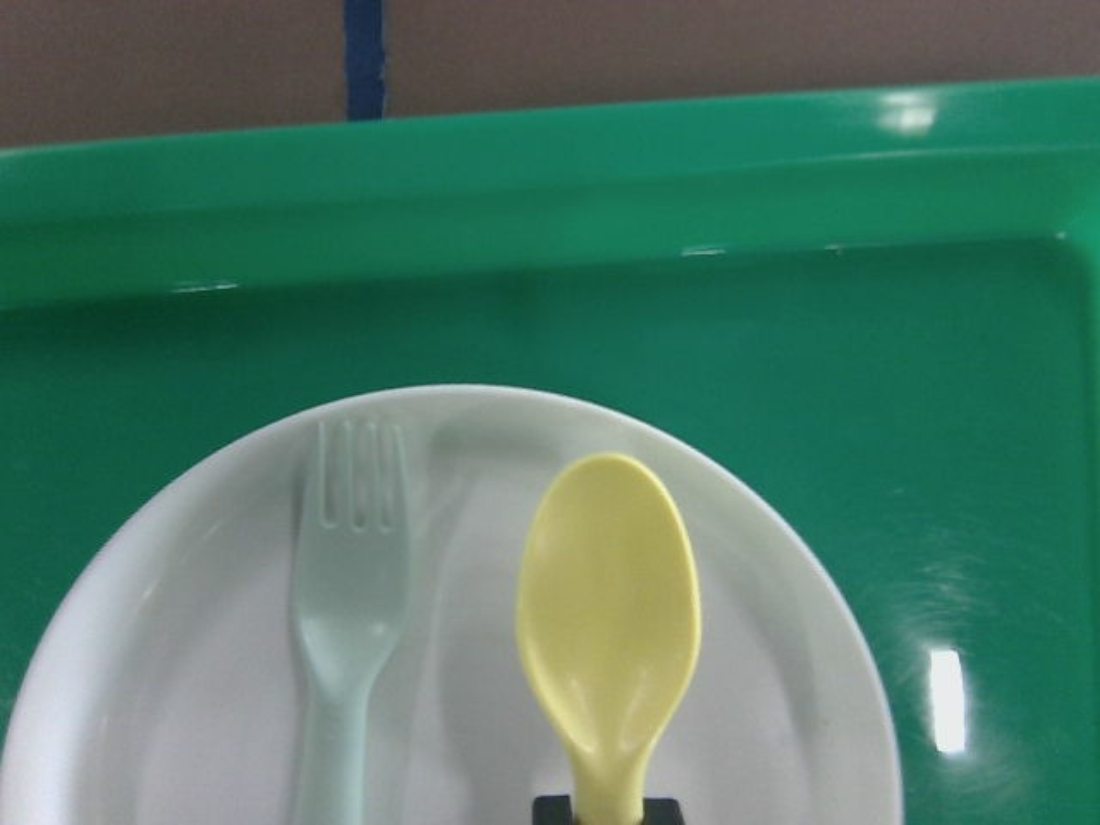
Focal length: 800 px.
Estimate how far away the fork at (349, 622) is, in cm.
17.1
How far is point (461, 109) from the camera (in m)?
0.19
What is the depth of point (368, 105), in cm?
18.5
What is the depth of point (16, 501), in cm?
18.0
